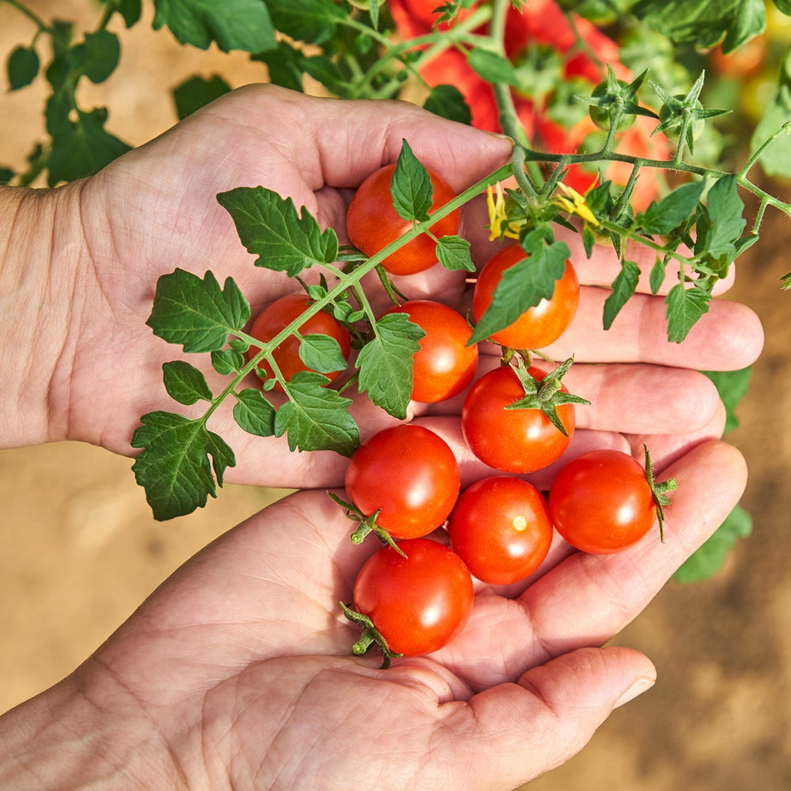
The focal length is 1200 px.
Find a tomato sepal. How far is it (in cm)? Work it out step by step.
Pixel: (545, 392)
Opposite edges: (513, 356), (568, 433)
Size in pixels = √((568 − 513)² + (433 − 356)²) = 95 px
Physical size ≈ 2.6 cm
Distance from the camera = focal length × physical size ÷ size in pixels = 1200 × 2.6 ÷ 95 = 32.8 cm
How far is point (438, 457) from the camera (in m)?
0.34
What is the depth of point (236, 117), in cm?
34.0
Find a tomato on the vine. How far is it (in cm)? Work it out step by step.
Pixel: (415, 595)
Opposite edges: (361, 568), (466, 622)
Size in pixels = √((466 − 361)² + (622 − 568)²) = 118 px
Physical size ≈ 3.2 cm
Distance from the camera = focal length × physical size ÷ size in pixels = 1200 × 3.2 ÷ 118 = 32.5 cm
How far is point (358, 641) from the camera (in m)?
0.33
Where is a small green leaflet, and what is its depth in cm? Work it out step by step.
Pixel: (278, 229)
Opposite edges: (220, 193), (331, 263)
Size in pixels = √((331 − 220)² + (263 − 193)²) = 131 px
Physical size ≈ 3.2 cm
Distance from the camera = focal length × physical size ÷ size in pixels = 1200 × 3.2 ÷ 131 = 29.3 cm
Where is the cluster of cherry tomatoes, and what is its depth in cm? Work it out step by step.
Pixel: (492, 431)
Opposite edges: (389, 166), (460, 629)
Size in pixels = √((460 − 389)² + (629 − 166)²) = 468 px
Physical size ≈ 13.0 cm
Distance from the camera = focal length × physical size ÷ size in pixels = 1200 × 13.0 ÷ 468 = 33.3 cm
